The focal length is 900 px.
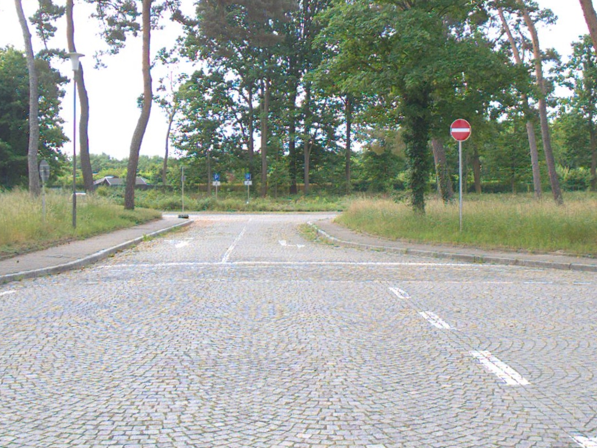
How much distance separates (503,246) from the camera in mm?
22706

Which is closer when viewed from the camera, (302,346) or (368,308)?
(302,346)

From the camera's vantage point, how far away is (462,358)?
8.12 meters

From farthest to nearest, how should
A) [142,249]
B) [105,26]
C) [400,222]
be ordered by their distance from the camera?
[105,26] → [400,222] → [142,249]

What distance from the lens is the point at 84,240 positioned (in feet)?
87.4

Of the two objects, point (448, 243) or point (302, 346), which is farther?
point (448, 243)

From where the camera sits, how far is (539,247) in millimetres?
21835

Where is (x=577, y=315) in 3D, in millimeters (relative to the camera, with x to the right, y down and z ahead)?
(3415, 1071, 11073)

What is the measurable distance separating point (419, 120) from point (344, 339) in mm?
21685

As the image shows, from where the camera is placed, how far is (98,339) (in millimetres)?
9184

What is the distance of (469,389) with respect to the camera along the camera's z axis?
272 inches

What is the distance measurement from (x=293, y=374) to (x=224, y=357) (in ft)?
3.18

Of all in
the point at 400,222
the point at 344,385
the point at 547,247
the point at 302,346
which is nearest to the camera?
the point at 344,385

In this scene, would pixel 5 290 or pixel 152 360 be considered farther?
pixel 5 290

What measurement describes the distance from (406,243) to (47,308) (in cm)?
1569

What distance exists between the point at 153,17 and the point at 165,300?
3652 cm

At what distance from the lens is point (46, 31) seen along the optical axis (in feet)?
118

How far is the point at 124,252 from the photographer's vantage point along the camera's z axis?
23.8 meters

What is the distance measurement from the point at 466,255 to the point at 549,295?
868 cm

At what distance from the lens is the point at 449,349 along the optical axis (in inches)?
338

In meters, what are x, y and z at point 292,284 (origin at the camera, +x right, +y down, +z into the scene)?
(-0.10, 0.93, 14.51)

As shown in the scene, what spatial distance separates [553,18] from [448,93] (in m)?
30.0

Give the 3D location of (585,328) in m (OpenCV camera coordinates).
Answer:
(3.15, 1.09, 9.92)
